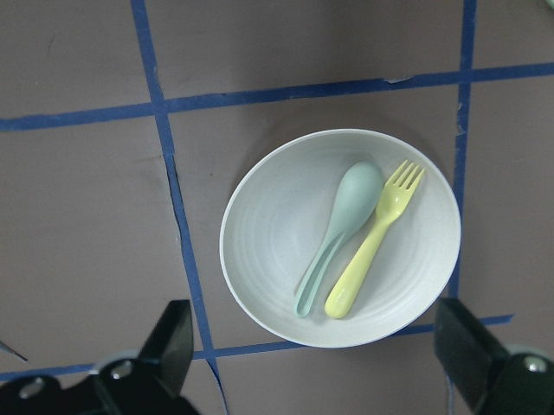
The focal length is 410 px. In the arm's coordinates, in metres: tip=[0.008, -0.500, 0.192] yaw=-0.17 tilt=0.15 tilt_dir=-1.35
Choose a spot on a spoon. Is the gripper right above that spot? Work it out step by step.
Spoon: at (360, 186)
Going straight down, the gripper lands at: (289, 176)
Offset right in the image ~ 0.056 m
Offset up in the image ~ -0.006 m
Image right, in the arm's axes = (cos(yaw), sin(yaw)) = (cos(-0.17), sin(-0.17)) = (0.986, -0.169)
Image up, in the arm's axes = (-sin(yaw), cos(yaw)) = (0.169, 0.986)
Move = offset right * image right + offset up * image up = 0.056 * (0.986, -0.169) + (-0.006) * (0.169, 0.986) = (0.054, -0.015) m
New position = tip + move = (0.008, -0.500) + (0.054, -0.015) = (0.062, -0.515) m
Distance to move = sqrt(0.054**2 + (-0.015)**2) = 0.056 m
Lined up (within 0.02 m)? 0.056 >= 0.02, so no
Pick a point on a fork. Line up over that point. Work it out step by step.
Fork: at (399, 189)
Going straight down, the gripper lands at: (289, 176)
Offset right in the image ~ 0.089 m
Offset up in the image ~ -0.011 m
Image right, in the arm's axes = (cos(yaw), sin(yaw)) = (cos(-0.17), sin(-0.17)) = (0.986, -0.169)
Image up, in the arm's axes = (-sin(yaw), cos(yaw)) = (0.169, 0.986)
Move = offset right * image right + offset up * image up = 0.089 * (0.986, -0.169) + (-0.011) * (0.169, 0.986) = (0.086, -0.026) m
New position = tip + move = (0.008, -0.500) + (0.086, -0.026) = (0.094, -0.526) m
Distance to move = sqrt(0.086**2 + (-0.026)**2) = 0.090 m
Lined up already (within 0.02 m)? 0.090 >= 0.02, so no
